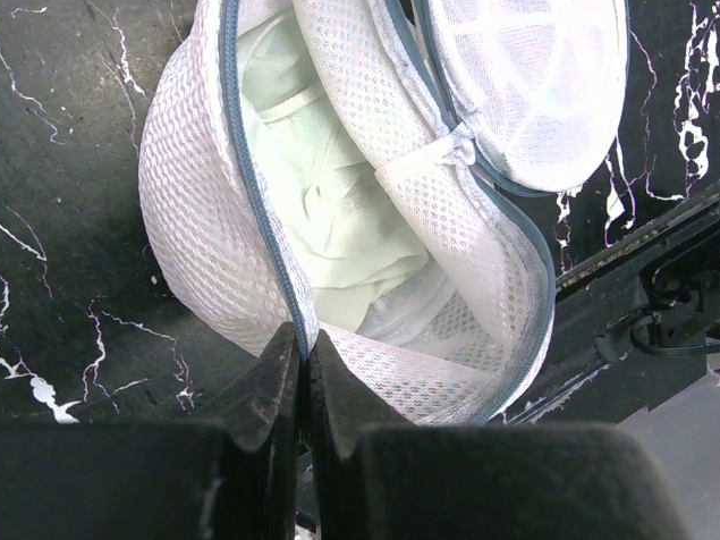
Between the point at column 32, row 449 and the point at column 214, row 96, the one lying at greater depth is the point at column 214, row 96.
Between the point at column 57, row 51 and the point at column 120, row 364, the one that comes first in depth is the point at column 57, row 51.
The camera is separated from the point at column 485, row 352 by 7.5 inches.
